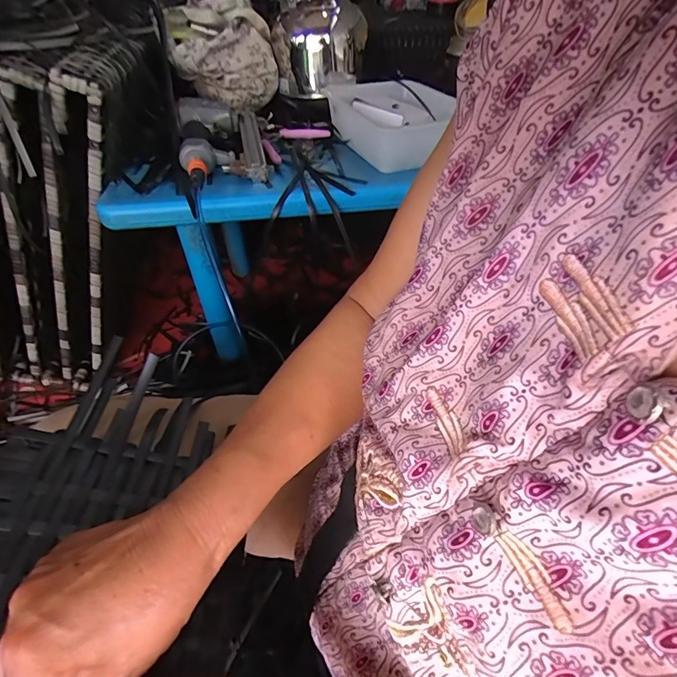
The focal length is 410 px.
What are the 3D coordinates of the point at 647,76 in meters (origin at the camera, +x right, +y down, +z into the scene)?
(0.099, -0.084, 0.133)

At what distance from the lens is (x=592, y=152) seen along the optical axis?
0.474 ft

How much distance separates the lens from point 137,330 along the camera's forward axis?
1.171 meters

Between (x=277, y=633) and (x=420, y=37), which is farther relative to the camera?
(x=420, y=37)

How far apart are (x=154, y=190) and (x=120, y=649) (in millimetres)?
628

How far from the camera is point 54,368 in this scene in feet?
3.330

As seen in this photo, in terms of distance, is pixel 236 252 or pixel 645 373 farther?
pixel 236 252

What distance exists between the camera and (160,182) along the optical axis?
0.665 metres

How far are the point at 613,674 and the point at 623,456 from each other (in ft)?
0.231

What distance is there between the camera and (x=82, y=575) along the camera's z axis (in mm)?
205

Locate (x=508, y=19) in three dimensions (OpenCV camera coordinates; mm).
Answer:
(75, -141, 183)

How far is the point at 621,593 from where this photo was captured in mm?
135

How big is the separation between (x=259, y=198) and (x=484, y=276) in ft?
1.758

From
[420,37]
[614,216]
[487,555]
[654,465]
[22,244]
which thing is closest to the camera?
[654,465]

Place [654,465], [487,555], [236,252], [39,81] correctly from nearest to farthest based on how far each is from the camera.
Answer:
[654,465] < [487,555] < [39,81] < [236,252]

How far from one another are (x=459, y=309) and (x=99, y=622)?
22.2 centimetres

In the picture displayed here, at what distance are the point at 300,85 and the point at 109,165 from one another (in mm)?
421

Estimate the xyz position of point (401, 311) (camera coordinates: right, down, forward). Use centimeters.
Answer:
(3.6, -1.5, 23.1)

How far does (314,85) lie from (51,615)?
0.928 metres

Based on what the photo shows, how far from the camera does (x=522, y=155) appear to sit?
18.3 cm

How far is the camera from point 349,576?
0.261 metres

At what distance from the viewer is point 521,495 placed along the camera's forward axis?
15.5 centimetres
